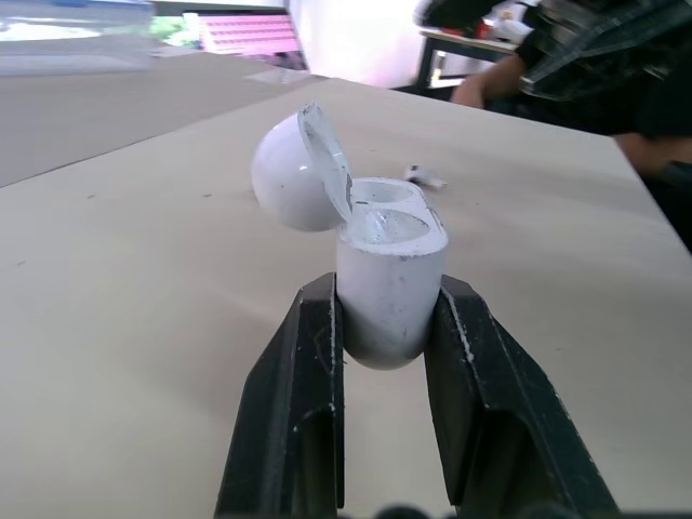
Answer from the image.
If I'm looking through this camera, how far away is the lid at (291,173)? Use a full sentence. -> The depth at the lid at (291,173) is 6.6 cm.
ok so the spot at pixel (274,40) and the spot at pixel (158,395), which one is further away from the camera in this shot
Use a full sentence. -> Comparing the spot at pixel (274,40) with the spot at pixel (158,395), the object at greater depth is the spot at pixel (274,40).
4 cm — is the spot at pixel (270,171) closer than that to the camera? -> no
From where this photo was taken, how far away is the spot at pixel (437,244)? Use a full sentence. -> The spot at pixel (437,244) is at a depth of 7.3 cm.
